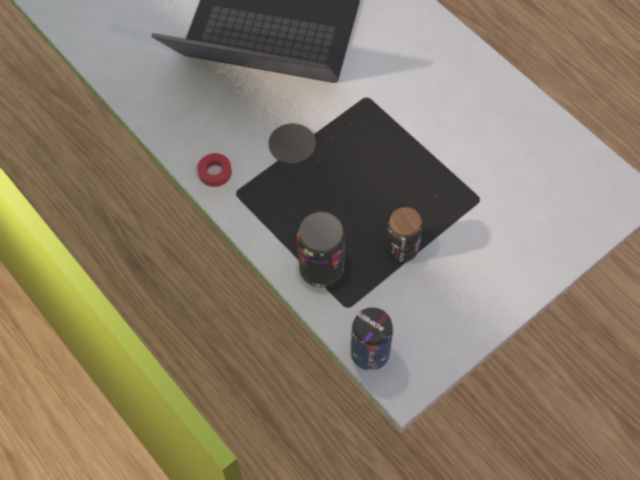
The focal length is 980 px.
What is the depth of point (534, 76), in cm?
285.4
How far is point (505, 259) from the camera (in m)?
1.80
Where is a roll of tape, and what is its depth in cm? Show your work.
Position in the image: (211, 162)
Edges: (197, 170), (231, 170)
Apparent span = 231 - 197 = 34 px
Actual span ≈ 6.5 cm
Depth = focal length · actual span / apparent span = 980 · 6.5 / 34 = 187.4 cm
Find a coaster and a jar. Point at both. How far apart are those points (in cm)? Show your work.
Coaster: at (292, 143), depth ≈ 191.8 cm
Jar: at (371, 338), depth ≈ 159.3 cm
Gap across the image ≈ 37.4 cm
Depth gap = 191.8 - 159.3 = 32.5 cm
Straight-line distance = √(gap across the image² + depth gap²) = √(37.4² + 32.5²) = 49.5 cm
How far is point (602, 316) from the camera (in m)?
2.50
